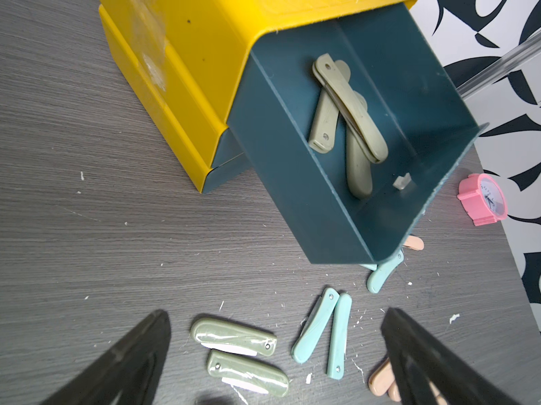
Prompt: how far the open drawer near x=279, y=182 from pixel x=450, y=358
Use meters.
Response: about 0.103 meters

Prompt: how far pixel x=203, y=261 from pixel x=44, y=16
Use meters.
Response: about 0.353 meters

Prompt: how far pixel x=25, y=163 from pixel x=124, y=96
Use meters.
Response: about 0.125 meters

